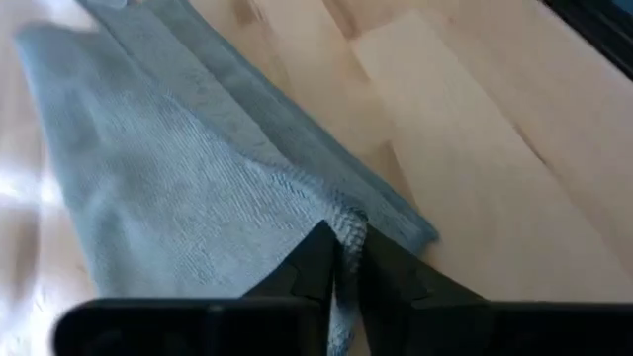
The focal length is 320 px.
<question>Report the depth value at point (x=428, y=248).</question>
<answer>0.13 metres</answer>
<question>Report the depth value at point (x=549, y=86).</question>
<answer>0.15 metres</answer>
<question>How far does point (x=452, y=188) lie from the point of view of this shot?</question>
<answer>0.14 metres</answer>
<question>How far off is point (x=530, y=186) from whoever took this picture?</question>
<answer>0.13 metres</answer>
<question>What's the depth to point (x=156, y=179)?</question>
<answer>0.18 metres</answer>
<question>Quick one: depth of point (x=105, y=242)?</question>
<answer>0.17 metres</answer>
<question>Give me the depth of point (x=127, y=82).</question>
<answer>0.21 metres</answer>
